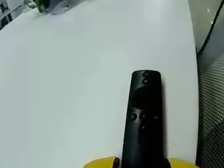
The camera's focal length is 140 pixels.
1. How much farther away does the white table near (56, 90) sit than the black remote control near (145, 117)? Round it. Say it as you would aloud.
Nine centimetres.
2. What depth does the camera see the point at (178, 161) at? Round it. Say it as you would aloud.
Eight centimetres.
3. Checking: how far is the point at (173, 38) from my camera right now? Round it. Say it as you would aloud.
Twenty-four centimetres.
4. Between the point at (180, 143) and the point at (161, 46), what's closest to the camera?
The point at (180, 143).
